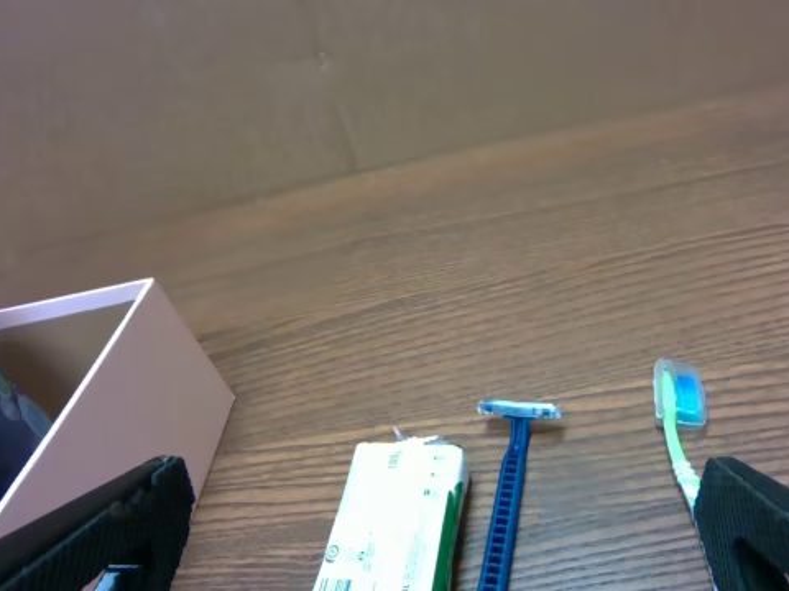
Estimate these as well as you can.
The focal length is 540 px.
To line the gripper up with the blue razor @ (518, 412), it needs to move 4.3 cm right.
